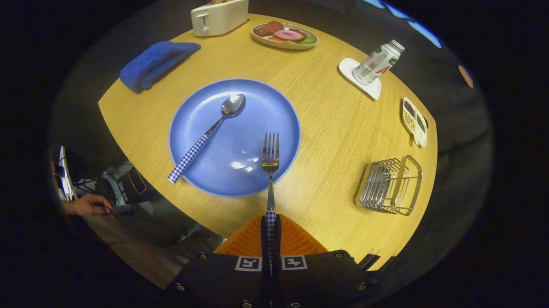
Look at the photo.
Is it the fork near column 271, row 163 or the point at column 200, row 100 that's farther from the camera? Answer: point at column 200, row 100
Which is closer: the point at column 236, row 102, the point at column 221, row 188? Answer: point at column 221, row 188
what depth is the blue plate near column 203, row 118 at
I need it in centimeters. Answer: 22.6
how far away is the point at column 247, row 71 from the camera in this shot
I need it in centimeters. Answer: 27.3
What's the distance to the point at column 237, row 218 from the camera position? I need it in centimeters. Answer: 20.9
Report the depth value at the point at column 376, row 170. I need it in centimeters. Answer: 23.0
How far is the blue plate near column 203, row 118 to the fork near column 271, row 163? I need it in centimeters. Answer: 14.2
Is distance camera to the point at column 332, row 133 smaller than 20 cm? Answer: No.
